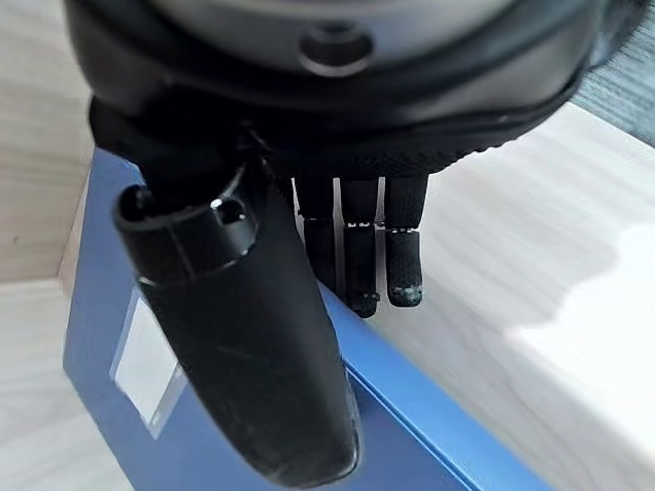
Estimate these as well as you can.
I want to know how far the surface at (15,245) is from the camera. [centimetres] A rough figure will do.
29 cm

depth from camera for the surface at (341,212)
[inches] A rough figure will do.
6 in

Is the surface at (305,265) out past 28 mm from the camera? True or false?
true

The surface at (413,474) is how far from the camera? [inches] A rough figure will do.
4 in

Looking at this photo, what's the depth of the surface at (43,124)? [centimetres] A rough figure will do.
25 cm

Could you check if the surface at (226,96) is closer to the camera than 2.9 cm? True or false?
false

